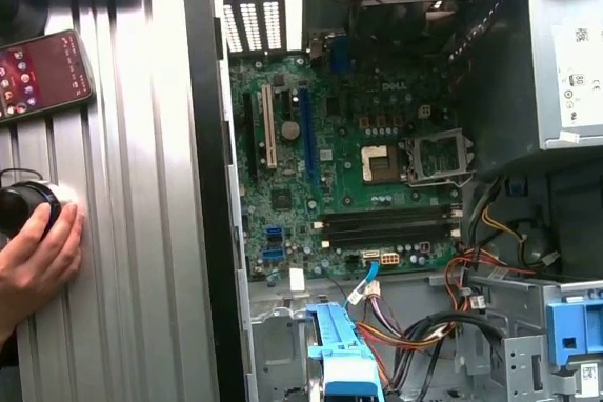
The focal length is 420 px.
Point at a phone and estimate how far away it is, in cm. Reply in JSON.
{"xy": [37, 76], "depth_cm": 45.1}
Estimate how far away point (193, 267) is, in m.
0.470
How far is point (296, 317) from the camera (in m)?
0.317
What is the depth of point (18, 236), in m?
0.404
